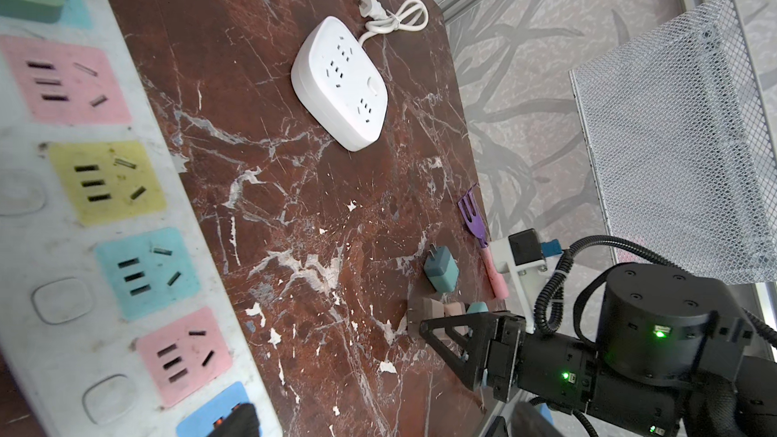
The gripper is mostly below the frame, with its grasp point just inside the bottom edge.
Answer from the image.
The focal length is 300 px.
Question: Am I to the right of the teal charger at (442, 269), meaning I should slide left? (Y/N)
Answer: N.

Question: Measured only along the gripper's pointing direction, how far away from the fingertips is the teal charger at (442, 269)?
Answer: Approximately 26.9cm.

